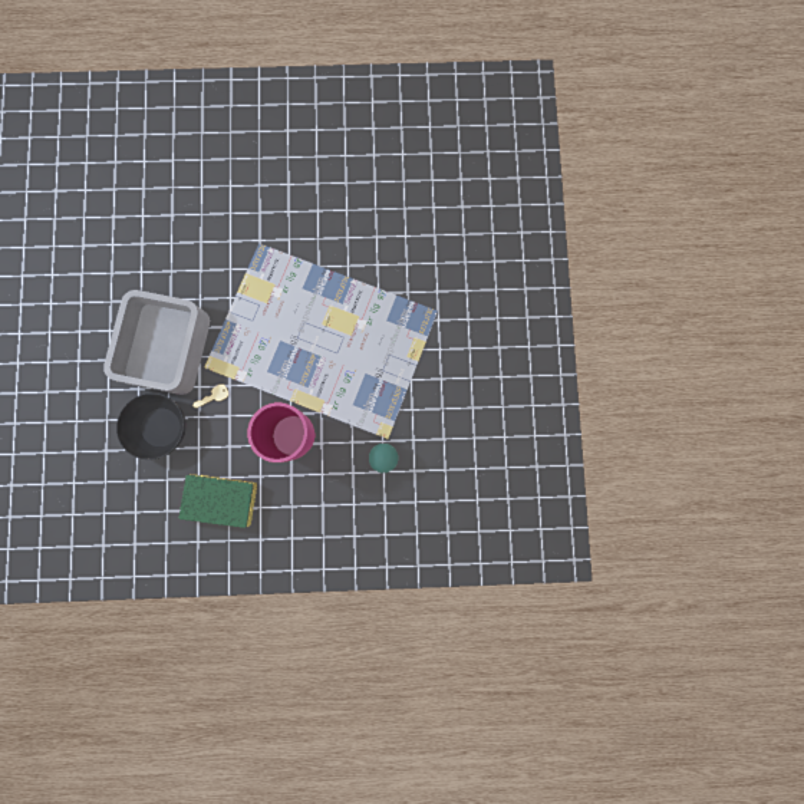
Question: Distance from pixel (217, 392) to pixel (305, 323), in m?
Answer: 0.166

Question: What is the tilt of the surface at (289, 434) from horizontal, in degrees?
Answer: 0

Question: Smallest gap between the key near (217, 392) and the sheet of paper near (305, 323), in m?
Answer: 0.014

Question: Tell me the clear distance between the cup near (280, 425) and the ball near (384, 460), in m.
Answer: 0.082

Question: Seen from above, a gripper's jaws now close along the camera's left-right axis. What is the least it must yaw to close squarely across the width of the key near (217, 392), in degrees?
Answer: 58

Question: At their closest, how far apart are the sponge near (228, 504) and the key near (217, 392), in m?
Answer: 0.099

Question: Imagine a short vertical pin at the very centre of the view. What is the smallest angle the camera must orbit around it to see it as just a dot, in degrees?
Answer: 6

